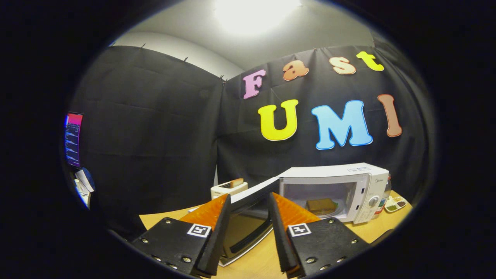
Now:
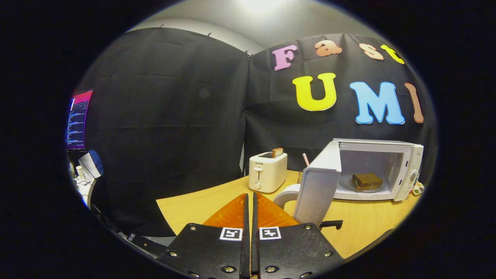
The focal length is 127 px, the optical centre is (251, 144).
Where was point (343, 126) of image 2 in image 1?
[304, 154]
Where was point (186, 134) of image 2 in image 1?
[161, 163]
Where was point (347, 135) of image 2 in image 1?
[307, 163]
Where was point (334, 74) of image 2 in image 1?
[297, 100]
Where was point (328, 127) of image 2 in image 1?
[290, 155]
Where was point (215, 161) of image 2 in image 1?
[189, 187]
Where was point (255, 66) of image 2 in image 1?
[228, 93]
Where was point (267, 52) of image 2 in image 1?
[239, 79]
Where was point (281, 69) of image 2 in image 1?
[250, 98]
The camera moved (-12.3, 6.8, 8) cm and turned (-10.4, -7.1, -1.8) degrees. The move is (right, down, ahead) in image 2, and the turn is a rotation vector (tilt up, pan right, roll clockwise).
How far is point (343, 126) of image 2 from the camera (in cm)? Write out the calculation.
Match in image 1: (304, 154)
Lens distortion: too large to triangulate
Depth by eye: about 58.2 cm
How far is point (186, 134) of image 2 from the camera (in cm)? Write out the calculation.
Match in image 1: (161, 163)
Lens distortion: too large to triangulate
Depth by eye: about 74.2 cm
